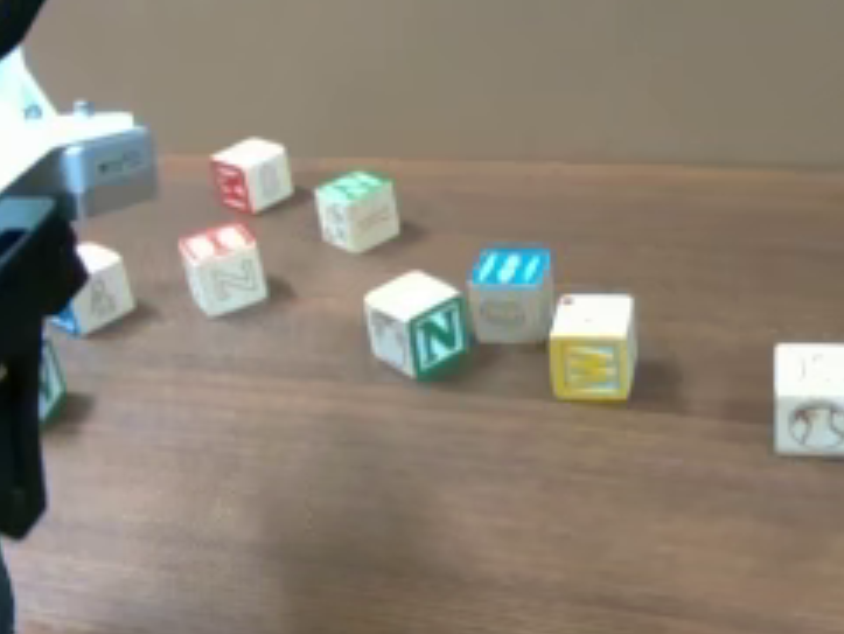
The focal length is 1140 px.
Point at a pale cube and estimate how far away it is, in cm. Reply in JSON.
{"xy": [817, 369], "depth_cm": 39.8}
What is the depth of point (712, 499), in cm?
38.6
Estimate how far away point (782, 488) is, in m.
0.389
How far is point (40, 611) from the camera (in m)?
0.364
